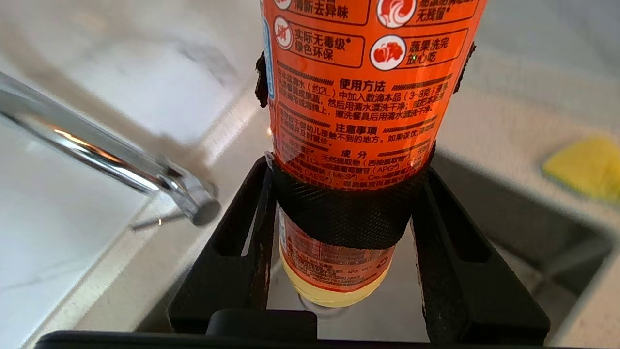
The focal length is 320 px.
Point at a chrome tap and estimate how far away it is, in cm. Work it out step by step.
Position in the image: (149, 173)
Edges: (94, 169), (113, 135)
Size in pixels = sqrt((113 - 94)**2 + (169 - 135)**2) = 39 px
Physical size ~ 2.5 cm
Distance = focal length * physical size / size in pixels = 320 * 2.5 / 39 = 20.5 cm
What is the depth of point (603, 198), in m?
0.300
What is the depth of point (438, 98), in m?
0.083
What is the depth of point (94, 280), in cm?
49.5
